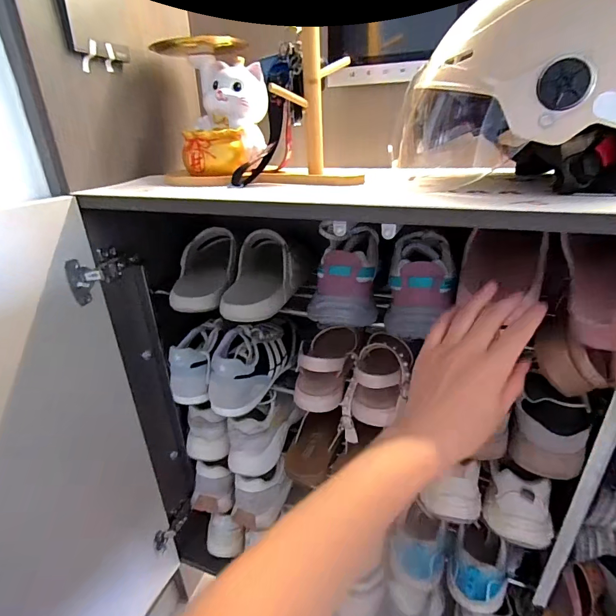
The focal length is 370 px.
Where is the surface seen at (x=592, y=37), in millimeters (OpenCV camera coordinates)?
(219, -208, 287)

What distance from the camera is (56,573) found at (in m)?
0.585

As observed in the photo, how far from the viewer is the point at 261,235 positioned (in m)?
0.575

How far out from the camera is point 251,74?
1.672 feet

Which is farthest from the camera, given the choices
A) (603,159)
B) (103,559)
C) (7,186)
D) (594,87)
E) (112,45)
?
(103,559)

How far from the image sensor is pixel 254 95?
0.522 metres

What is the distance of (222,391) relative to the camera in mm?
551

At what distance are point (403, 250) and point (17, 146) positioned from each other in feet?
1.562

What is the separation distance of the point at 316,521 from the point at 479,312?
216mm

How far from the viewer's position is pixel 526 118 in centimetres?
31.1

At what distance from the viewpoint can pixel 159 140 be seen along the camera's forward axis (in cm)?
59.6

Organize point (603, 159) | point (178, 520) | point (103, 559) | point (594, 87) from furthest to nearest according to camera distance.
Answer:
point (178, 520) → point (103, 559) → point (603, 159) → point (594, 87)

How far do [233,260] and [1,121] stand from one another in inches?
12.23

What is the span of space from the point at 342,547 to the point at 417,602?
50.8 cm

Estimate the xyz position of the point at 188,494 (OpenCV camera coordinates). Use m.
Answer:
(-0.253, 0.395, 0.791)

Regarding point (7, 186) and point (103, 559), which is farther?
point (103, 559)

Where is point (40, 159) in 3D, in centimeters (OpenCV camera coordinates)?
(-32.8, -18.2, 45.8)

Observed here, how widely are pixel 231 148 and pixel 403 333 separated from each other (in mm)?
330

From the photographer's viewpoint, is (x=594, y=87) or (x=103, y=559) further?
(x=103, y=559)

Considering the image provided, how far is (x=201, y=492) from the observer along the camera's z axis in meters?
0.728

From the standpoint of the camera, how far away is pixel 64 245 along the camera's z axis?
45.9cm

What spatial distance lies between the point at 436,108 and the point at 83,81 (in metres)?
0.418

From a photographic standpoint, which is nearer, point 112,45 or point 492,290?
point 492,290
